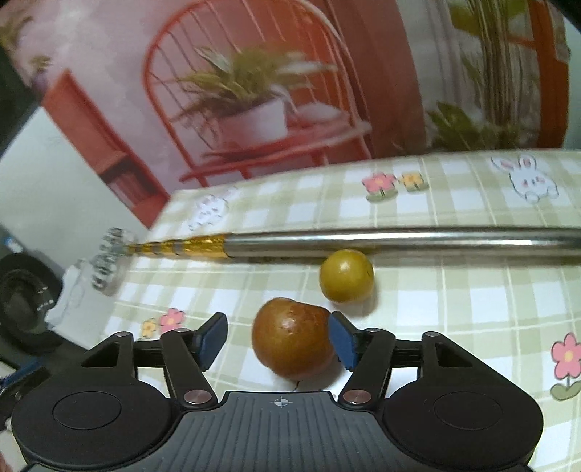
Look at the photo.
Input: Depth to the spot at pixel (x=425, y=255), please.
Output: 21.3 cm
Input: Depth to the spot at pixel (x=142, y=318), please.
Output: 32.1 cm
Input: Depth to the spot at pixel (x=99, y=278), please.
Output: 46.5 cm
